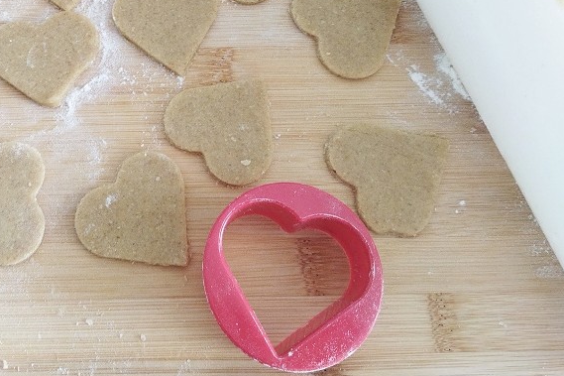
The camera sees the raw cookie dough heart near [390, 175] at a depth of 43.9cm.
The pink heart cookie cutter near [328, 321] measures 7.3cm across.
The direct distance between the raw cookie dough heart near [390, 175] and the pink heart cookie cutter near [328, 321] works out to 7.1cm.
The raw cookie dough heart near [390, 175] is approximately 5.1cm in width.
